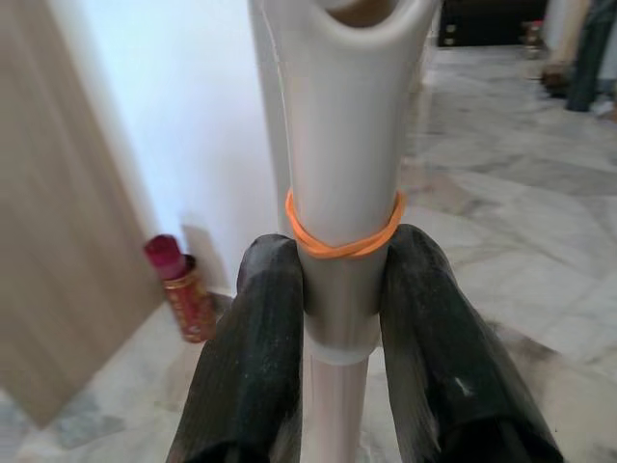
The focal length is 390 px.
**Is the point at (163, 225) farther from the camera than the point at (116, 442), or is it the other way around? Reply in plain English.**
Of the point at (163, 225) and the point at (116, 442), the one with the larger depth is the point at (163, 225).

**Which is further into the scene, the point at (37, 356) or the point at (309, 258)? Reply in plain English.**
Seen from the camera, of the point at (37, 356) and the point at (309, 258) the further one is the point at (37, 356).

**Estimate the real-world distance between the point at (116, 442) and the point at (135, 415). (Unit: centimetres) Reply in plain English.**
The distance from the point at (116, 442) to the point at (135, 415) is 6.3 cm.

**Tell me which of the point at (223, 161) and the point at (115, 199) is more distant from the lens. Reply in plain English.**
Out of the point at (223, 161) and the point at (115, 199), the one further from the camera is the point at (115, 199).

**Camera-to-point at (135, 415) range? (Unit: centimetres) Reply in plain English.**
Looking through the camera, the point at (135, 415) is about 91.1 cm away.

